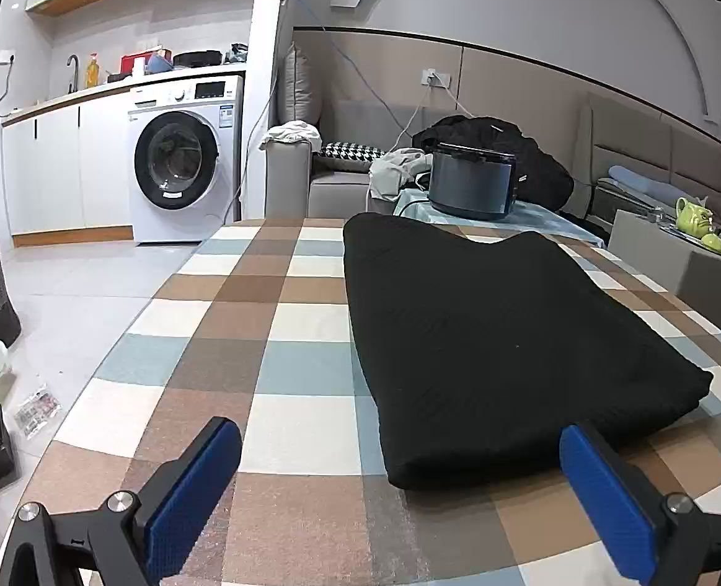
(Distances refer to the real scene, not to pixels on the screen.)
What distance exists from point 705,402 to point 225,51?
100.80 inches

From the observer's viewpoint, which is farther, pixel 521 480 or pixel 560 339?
pixel 560 339

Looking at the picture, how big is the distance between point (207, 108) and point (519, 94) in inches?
92.93

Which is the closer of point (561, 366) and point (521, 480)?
point (521, 480)

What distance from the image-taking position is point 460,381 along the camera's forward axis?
0.247 m

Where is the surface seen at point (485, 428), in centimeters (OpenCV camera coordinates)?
(7.3, 7.9, 20.6)

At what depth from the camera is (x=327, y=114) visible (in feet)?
8.172

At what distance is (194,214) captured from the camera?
6.897ft

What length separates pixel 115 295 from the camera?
158.3cm

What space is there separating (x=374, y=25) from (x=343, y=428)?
9.958 ft

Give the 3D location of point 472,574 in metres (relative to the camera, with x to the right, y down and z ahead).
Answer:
(0.051, 0.136, 0.142)

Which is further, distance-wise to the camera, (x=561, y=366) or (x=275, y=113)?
(x=275, y=113)

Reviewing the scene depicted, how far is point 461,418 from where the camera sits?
0.703 ft

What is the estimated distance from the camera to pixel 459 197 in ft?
3.841

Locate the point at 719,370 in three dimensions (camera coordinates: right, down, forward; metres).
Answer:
(0.392, 0.079, 0.273)

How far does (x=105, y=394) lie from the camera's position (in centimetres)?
23.6

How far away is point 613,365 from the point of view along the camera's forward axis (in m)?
0.254

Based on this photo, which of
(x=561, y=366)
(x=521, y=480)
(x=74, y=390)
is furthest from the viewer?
(x=74, y=390)

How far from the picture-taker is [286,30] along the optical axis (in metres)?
1.945

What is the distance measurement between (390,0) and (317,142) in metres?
1.672

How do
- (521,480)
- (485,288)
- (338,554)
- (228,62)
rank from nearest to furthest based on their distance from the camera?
(338,554), (521,480), (485,288), (228,62)

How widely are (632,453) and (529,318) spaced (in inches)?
6.09

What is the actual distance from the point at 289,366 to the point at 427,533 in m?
0.170
